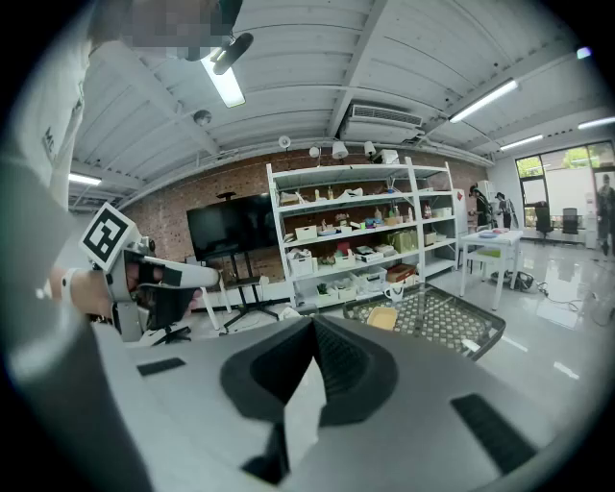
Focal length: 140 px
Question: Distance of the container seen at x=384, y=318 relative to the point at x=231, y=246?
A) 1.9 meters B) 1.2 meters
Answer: A

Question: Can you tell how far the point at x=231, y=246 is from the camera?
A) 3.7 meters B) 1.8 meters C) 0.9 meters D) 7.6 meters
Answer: B

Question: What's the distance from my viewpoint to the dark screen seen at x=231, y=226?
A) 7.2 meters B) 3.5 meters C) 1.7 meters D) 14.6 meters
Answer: C

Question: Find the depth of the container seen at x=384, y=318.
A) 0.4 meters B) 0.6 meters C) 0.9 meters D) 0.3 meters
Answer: B

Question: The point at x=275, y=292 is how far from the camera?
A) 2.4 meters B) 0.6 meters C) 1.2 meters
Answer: A

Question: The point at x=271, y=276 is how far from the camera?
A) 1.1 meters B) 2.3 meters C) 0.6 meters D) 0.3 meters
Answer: B

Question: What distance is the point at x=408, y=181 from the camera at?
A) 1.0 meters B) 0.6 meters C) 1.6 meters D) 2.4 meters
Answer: D

